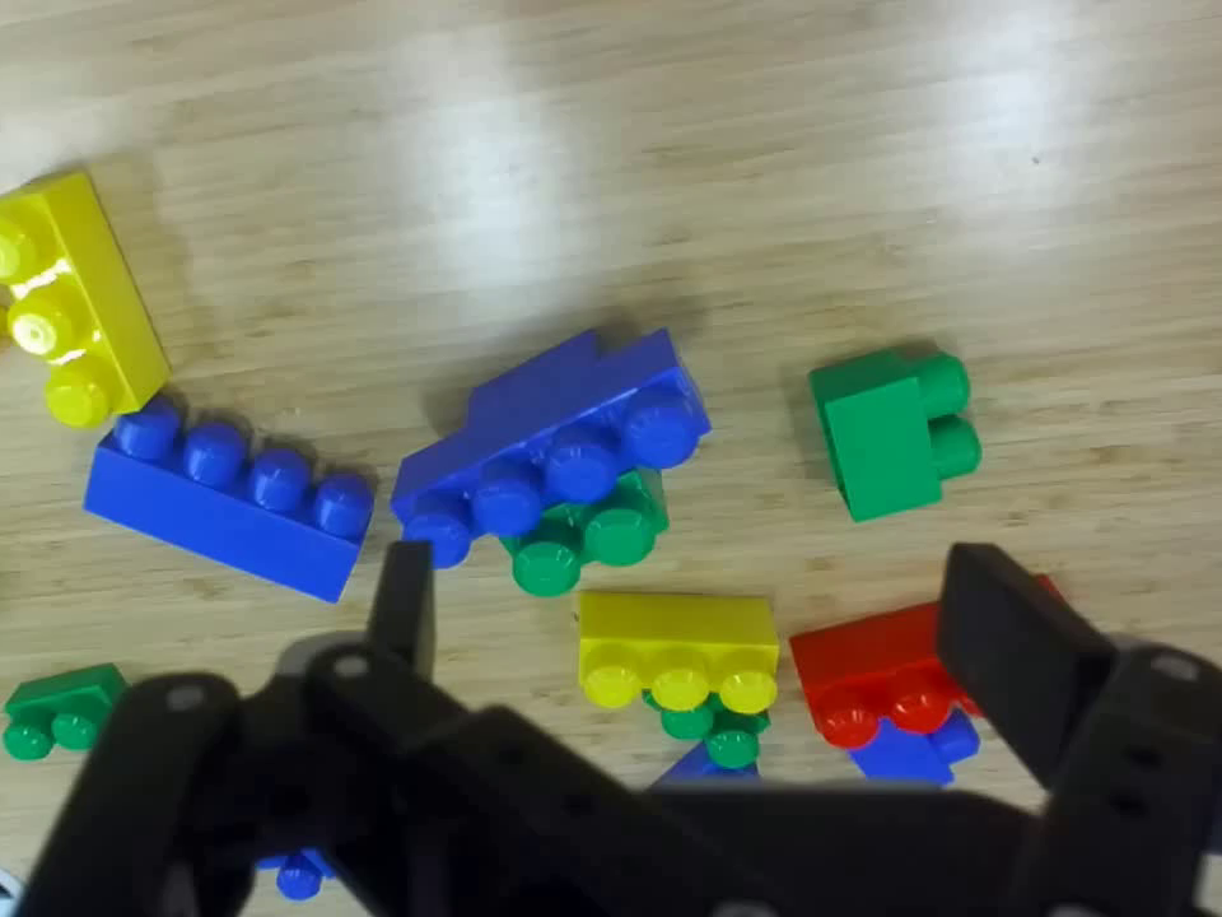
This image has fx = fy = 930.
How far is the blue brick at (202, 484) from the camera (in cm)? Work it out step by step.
Physical size ≈ 12.6 cm
Edge pixels: (99, 443), (359, 547)
Apparent size = √((359 - 99)² + (547 - 443)²) = 280 px
Distance = focal length × physical size / apparent size = 930 × 12.6 / 280 = 41.9 cm
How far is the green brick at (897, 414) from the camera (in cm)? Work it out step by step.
Physical size ≈ 7.0 cm
Edge pixels: (881, 352), (921, 506)
Apparent size = √((921 - 881)² + (506 - 352)²) = 159 px
Distance = focal length × physical size / apparent size = 930 × 7.0 / 159 = 40.9 cm
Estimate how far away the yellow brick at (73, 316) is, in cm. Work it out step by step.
Physical size ≈ 9.4 cm
Edge pixels: (18, 190), (115, 412)
Apparent size = √((115 - 18)² + (412 - 190)²) = 242 px
Distance = focal length × physical size / apparent size = 930 × 9.4 / 242 = 36.1 cm
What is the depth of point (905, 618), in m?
0.47
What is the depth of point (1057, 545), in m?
0.46
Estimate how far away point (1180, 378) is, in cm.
41.0
